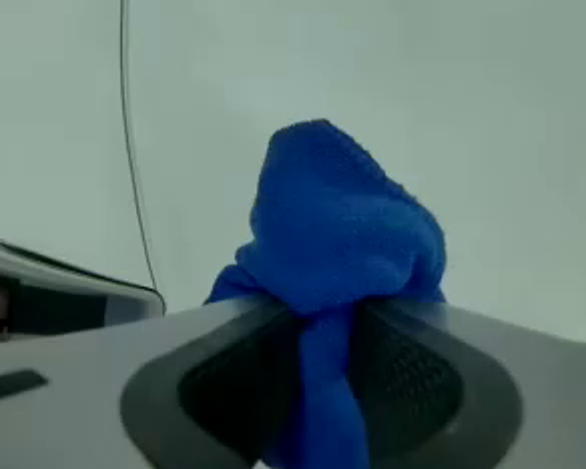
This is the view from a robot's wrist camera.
### What's the depth to the point at <223, 153> (millimeters)? Just the number.
638

### Determine the distance from the blue cloth at <332, 251> to the point at <117, 95>. Use millimeters. Just the number.
624

### Checking: how far is the blue cloth at <332, 251> from my camera right now (millimeters)? Just the number.
101

### Estimate depth: the point at <107, 269>. Use millimeters. Just the number.
585

### Estimate depth: the point at <207, 229>. Use millimeters. Just the number.
660

### How far away from the viewer does the point at <117, 95> sit (millimeters)? Just the number.
526

